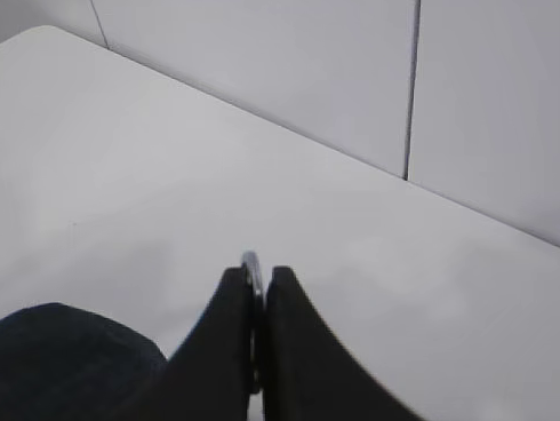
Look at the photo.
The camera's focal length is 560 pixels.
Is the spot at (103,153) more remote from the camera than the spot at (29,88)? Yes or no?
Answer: No
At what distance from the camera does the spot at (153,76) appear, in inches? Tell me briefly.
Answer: The spot at (153,76) sits 24.5 inches from the camera.
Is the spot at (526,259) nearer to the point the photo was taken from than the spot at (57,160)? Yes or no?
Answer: Yes
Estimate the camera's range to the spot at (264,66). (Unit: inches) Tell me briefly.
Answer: The spot at (264,66) sits 19.6 inches from the camera.
